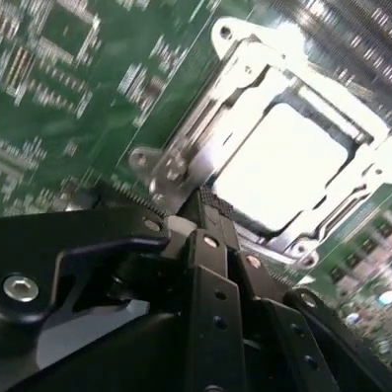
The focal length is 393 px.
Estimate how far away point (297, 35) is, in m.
0.135
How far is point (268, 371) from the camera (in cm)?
8.8
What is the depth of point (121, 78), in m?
0.143
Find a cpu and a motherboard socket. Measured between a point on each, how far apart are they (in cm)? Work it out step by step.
Cpu: pixel (285, 163), depth ≈ 15.5 cm
Motherboard socket: pixel (192, 138), depth ≈ 15.0 cm
Difference in the image plane ≈ 3.8 cm
Depth difference = 15.5 − 15.0 = 0.5 cm
Total distance = √(difference in the image plane² + depth difference²) = √(3.8² + 0.5²) = 3.8 cm
